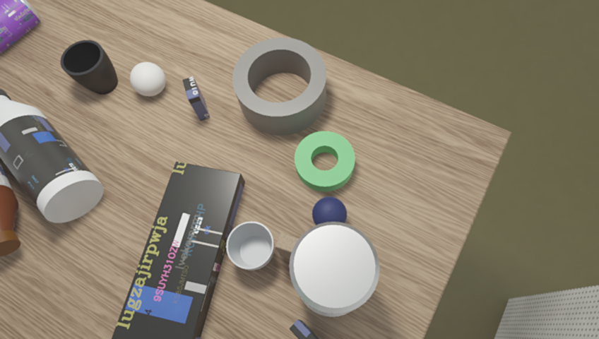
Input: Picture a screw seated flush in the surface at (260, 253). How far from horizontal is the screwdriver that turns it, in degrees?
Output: 90
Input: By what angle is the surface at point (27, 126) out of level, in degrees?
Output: 31
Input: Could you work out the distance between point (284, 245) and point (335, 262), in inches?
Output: 3
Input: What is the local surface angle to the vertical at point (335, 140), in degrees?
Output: 90
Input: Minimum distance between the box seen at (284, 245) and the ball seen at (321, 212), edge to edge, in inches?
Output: 1
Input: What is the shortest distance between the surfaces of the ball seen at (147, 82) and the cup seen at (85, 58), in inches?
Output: 1
